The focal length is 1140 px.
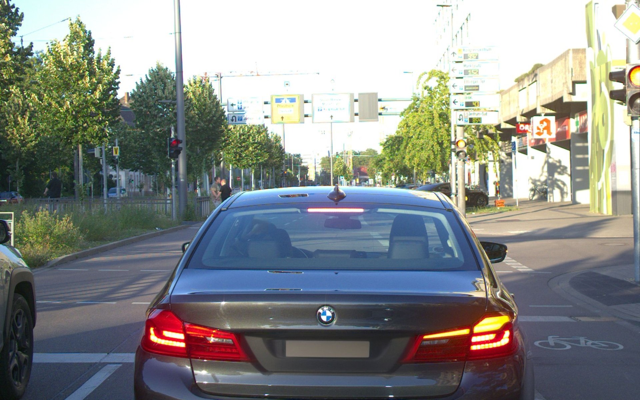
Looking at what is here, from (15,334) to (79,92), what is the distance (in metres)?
28.0

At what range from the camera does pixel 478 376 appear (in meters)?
4.53

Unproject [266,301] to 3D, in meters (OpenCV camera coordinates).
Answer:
(-0.20, 0.41, 4.47)

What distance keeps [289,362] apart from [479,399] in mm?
779

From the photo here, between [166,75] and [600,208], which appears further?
[166,75]

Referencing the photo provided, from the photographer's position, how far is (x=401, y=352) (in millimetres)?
4551

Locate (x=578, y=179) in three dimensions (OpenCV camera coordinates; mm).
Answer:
(14211, -879, 62267)

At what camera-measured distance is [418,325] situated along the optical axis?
4.48 m

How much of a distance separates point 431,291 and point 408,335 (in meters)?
0.38

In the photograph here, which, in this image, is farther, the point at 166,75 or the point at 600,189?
the point at 166,75

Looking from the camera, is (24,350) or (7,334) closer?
(7,334)

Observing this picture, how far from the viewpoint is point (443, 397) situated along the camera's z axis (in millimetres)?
4512

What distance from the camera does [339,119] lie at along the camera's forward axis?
75.0 meters

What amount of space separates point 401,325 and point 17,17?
23.8 metres

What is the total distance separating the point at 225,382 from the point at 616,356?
6.25 m

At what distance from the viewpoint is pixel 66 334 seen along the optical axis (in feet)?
37.0

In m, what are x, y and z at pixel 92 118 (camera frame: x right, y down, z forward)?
(-6.82, -2.32, 34.59)

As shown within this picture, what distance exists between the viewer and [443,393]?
4525mm

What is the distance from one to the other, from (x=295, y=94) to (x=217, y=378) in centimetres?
7098

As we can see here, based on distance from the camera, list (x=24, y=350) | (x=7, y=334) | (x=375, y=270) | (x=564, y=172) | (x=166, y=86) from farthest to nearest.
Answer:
(x=564, y=172), (x=166, y=86), (x=24, y=350), (x=7, y=334), (x=375, y=270)

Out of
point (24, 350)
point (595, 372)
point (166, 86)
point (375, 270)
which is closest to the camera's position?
point (375, 270)

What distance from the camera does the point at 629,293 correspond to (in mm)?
15213

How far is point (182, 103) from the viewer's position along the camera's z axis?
5148cm
